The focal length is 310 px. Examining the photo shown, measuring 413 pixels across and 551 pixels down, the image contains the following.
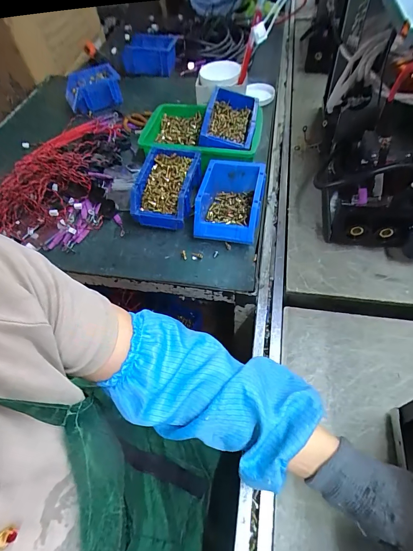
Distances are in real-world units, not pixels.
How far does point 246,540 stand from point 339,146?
27.05 inches

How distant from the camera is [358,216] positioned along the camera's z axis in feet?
1.64

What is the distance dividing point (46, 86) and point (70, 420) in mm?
1087

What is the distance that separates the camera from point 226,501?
0.64 meters

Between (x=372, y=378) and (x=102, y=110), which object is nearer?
(x=372, y=378)

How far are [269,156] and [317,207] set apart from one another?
0.689 ft

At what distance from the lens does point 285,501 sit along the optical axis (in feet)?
1.15

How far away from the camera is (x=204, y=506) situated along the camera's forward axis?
0.47m

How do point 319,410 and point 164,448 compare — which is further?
point 164,448

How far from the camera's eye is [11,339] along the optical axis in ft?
0.66

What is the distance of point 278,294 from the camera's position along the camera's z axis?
1.715 feet

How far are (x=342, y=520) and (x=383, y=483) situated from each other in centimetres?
12.9

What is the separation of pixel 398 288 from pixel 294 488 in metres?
0.34

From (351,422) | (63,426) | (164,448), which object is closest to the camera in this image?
(63,426)

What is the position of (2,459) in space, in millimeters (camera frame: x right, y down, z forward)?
(-118, 106, 176)

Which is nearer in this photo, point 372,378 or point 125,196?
point 372,378

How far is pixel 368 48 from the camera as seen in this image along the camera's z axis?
49.0cm

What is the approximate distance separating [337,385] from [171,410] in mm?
251

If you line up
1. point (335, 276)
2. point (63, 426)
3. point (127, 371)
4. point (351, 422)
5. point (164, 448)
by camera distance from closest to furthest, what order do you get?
point (63, 426) → point (127, 371) → point (351, 422) → point (164, 448) → point (335, 276)

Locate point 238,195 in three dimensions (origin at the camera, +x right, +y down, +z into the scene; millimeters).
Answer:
(63, -159, 604)

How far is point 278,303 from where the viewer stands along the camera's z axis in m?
0.51

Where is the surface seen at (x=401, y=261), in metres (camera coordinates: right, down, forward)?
(0.339, -0.025, 0.531)

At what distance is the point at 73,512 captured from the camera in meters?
0.22
